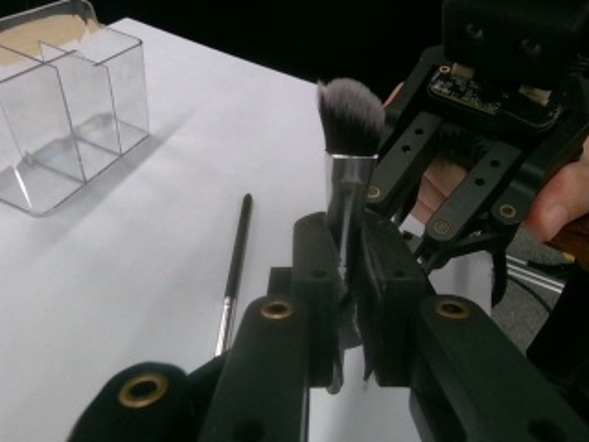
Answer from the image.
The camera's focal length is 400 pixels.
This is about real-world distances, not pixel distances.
[request] What's the straight distance from the spot at pixel (256,207) over to the spot at pixel (78,356)?
[reply] That's roughly 16.2 cm.
[request] Between the spot at pixel (173,94) and the spot at pixel (573,192), what's the distance?
[reply] Roughly 37.3 cm in a straight line.
[request] Looking at this photo, what's the depth of the spot at pixel (256,207)?
[reply] I'd say 32.6 cm.
[request] depth from camera for the spot at pixel (67,100)
[reply] Around 25.8 cm.
[request] Please tell me the depth of the spot at pixel (271,205) as seen from the camera.
[reply] It's about 33.0 cm away.
